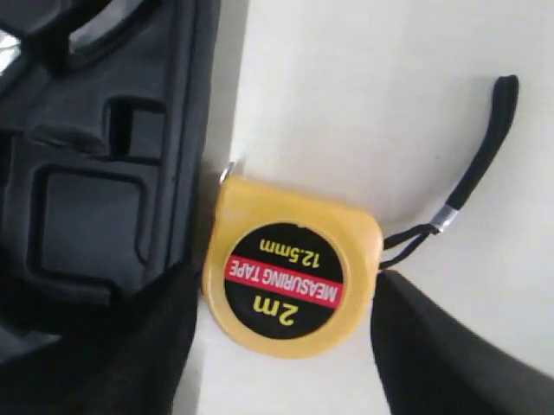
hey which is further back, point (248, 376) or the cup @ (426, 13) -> Not in frame
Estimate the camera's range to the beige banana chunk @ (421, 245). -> Not in the image
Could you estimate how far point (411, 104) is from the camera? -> 14.8 cm
